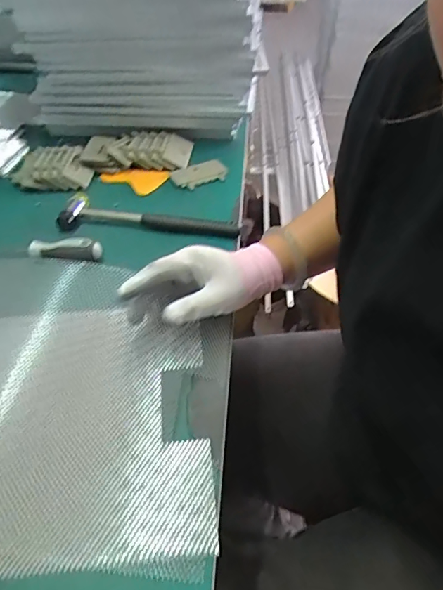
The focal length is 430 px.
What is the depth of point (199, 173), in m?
0.658
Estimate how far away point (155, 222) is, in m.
0.575
